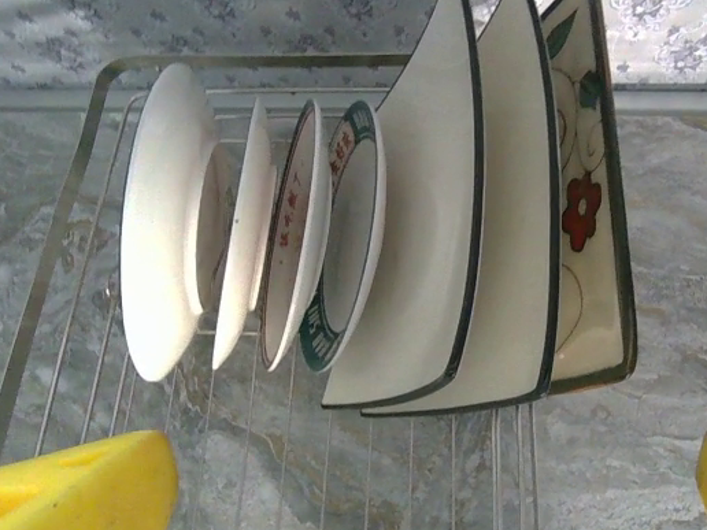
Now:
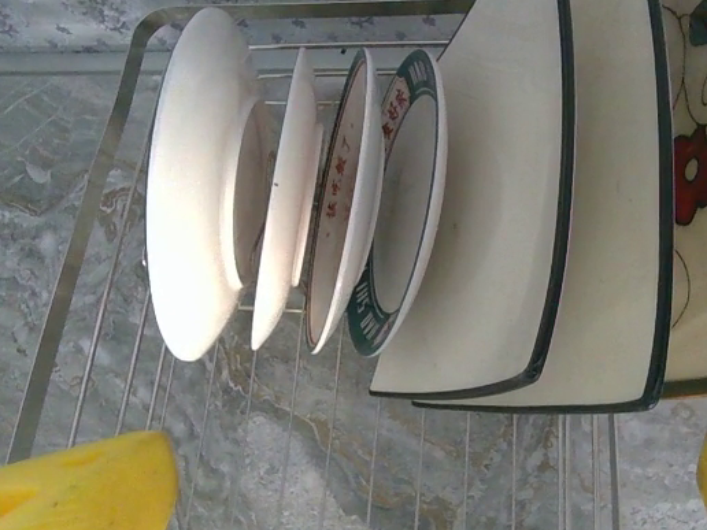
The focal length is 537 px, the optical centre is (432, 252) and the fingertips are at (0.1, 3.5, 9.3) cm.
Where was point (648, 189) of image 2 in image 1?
[542, 223]
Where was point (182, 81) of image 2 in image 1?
[152, 129]
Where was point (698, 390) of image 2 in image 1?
[584, 384]
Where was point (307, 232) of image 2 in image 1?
[263, 261]
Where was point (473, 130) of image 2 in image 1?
[407, 170]
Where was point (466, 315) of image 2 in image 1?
[403, 331]
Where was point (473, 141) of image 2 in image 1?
[408, 179]
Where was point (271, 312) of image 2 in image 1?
[231, 334]
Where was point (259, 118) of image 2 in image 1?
[216, 156]
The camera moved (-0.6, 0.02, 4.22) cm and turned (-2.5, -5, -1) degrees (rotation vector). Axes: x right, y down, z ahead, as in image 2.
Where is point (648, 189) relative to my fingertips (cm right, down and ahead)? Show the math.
Same point in image 1: (542, 223)
Lens distortion: small
Without the rotation = (542, 223) rotated by (2.5, 5, 1) degrees = (593, 201)
Shift in x = 593 − 648 = -55 px
Pixels from centre = 593 − 432 = 161 px
Depth = (focal length × move right − pixels from centre × move ahead) / shift = (537 × (-0.6) − 161 × 4.22) / (-55) = (-322.2 − 679.42) / (-55) = -1001.62 / (-55) = 18.2 cm
Right of the camera = (x − centre x) × depth / focal length = (648 − 432) × 18.2 / 537 = 7.3 cm
Down from the camera = (y − centre y) × depth / focal length = (189 − 252) × 18.2 / 537 = -2.1 cm
Offset = (right, down, depth) − fingertips = (7.3, -2.1, 18.2) − (0.1, 3.5, 9.3) = (7.2, -5.6, 8.9) cm
Between the fingers? no
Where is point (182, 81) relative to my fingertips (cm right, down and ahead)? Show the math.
Same point in image 1: (152, 129)
Lens distortion: small
Without the rotation = (152, 129) rotated by (2.5, 5, 1) degrees = (209, 105)
Shift in x = 209 − 182 = 27 px
Pixels from centre = 209 − 432 = -223 px
Depth = (focal length × move right − pixels from centre × move ahead) / shift = (537 × (-0.6) − (-223) × 4.22) / 27 = (-322.2 − (-941.06)) / 27 = 618.86 / 27 = 22.9 cm
Right of the camera = (x − centre x) × depth / focal length = (182 − 432) × 22.9 / 537 = -10.7 cm
Down from the camera = (y − centre y) × depth / focal length = (81 − 252) × 22.9 / 537 = -7.3 cm
Offset = (right, down, depth) − fingertips = (-10.7, -7.3, 22.9) − (0.1, 3.5, 9.3) = (-10.8, -10.8, 13.6) cm
Between the fingers? no
